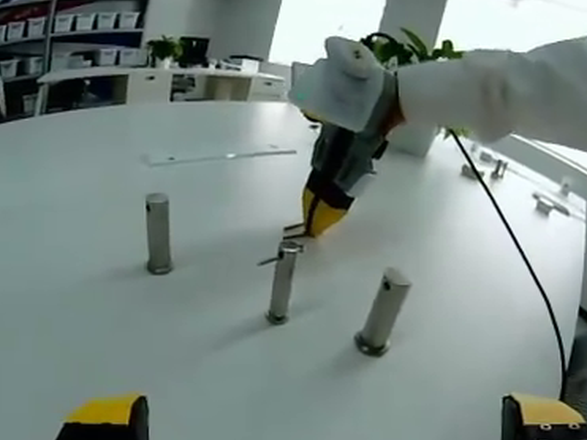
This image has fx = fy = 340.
Input: I want to know how far the spot at pixel (190,423) is from the spot at pixel (529,405). Give it in meters. Round it.
Output: Around 0.17 m.
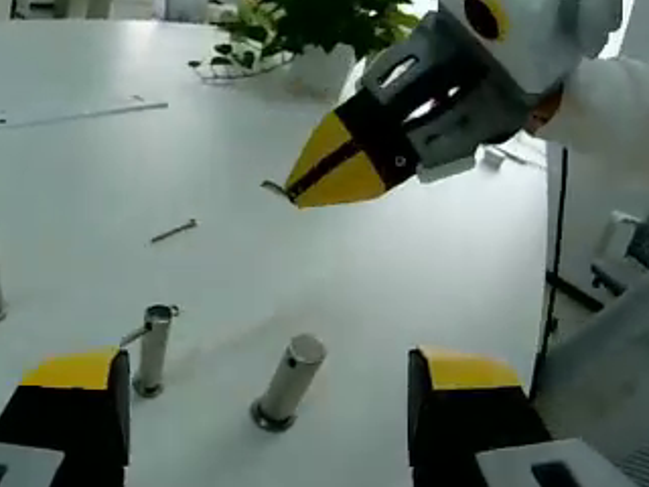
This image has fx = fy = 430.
Input: I want to know how far the spot at pixel (463,289) is from the spot at pixel (67,92). Give it in meters. Round it.
Output: Around 0.57 m.
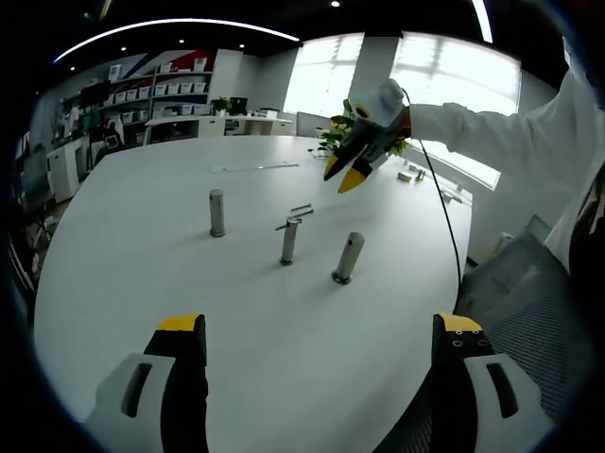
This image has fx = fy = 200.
Input: I want to know how far the spot at pixel (366,306) is from the spot at pixel (347,167). Give it in meters. Round it.
Output: Around 0.65 m.
